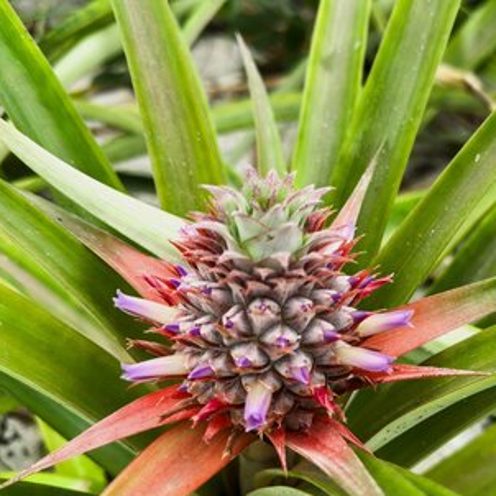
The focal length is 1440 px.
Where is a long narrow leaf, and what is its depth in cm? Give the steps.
Location: (263, 117)
Edge pixels: (240, 36), (276, 171)
Apparent size = sqrt((276 - 240)**2 + (171 - 36)**2) = 140 px
Real size ~ 5.4 cm
Distance from the camera = focal length * real size / apparent size = 1440 * 5.4 / 140 = 55.5 cm
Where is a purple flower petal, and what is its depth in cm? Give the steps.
Location: (156, 368)
Edge pixels: (122, 375), (186, 363)
Apparent size = sqrt((186 - 122)**2 + (375 - 363)**2) = 65 px
Real size ~ 2.1 cm
Distance from the camera = focal length * real size / apparent size = 1440 * 2.1 / 65 = 46.5 cm
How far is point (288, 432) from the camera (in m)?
0.465
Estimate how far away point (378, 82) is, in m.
0.539
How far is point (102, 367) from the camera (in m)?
0.509
